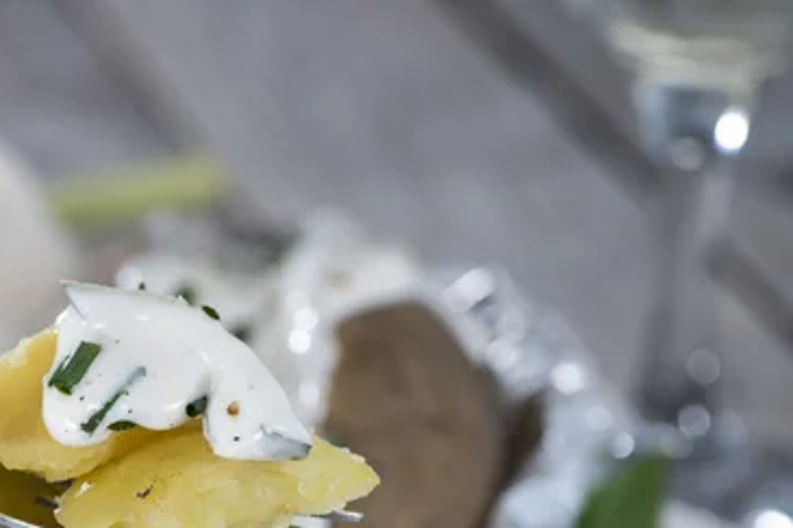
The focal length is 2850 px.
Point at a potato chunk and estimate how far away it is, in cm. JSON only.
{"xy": [109, 470], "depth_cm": 36.8}
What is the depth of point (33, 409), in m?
0.371
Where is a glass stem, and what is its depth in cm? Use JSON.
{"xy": [687, 257], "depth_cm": 53.9}
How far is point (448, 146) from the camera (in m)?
0.667
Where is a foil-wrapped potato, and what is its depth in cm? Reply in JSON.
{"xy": [398, 437], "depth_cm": 43.7}
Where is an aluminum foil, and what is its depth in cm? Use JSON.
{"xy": [296, 346], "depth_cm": 43.6}
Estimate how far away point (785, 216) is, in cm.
62.3
